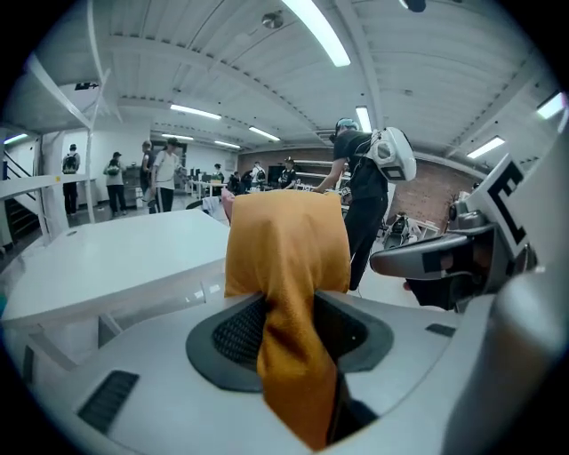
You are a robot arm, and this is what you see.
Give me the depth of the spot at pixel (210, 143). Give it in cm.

It's about 451.0cm away.

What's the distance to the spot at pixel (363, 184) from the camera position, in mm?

Around 865mm.

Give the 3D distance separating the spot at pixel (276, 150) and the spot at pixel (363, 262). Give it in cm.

The distance is about 508.5cm.

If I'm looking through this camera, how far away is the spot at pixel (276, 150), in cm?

Maybe 486.4cm.

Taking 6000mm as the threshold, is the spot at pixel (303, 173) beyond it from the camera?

no

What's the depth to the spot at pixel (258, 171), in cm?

I'd say 449.3cm.

